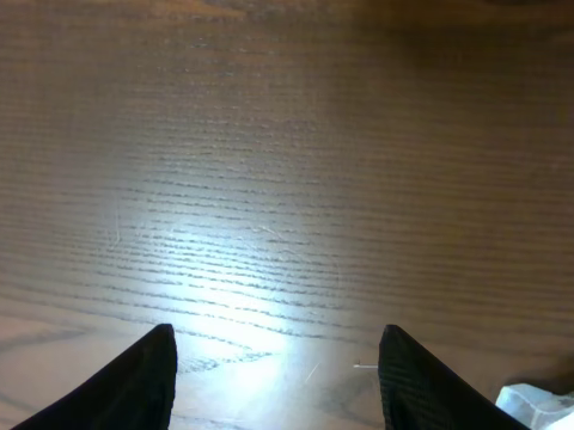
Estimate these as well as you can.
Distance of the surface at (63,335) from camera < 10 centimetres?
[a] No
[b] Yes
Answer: [a] No
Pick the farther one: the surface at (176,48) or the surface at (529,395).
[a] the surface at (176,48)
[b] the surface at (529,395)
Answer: [b] the surface at (529,395)
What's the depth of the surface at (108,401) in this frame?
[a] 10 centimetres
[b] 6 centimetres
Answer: [b] 6 centimetres
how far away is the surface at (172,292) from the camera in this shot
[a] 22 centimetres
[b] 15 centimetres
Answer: [a] 22 centimetres
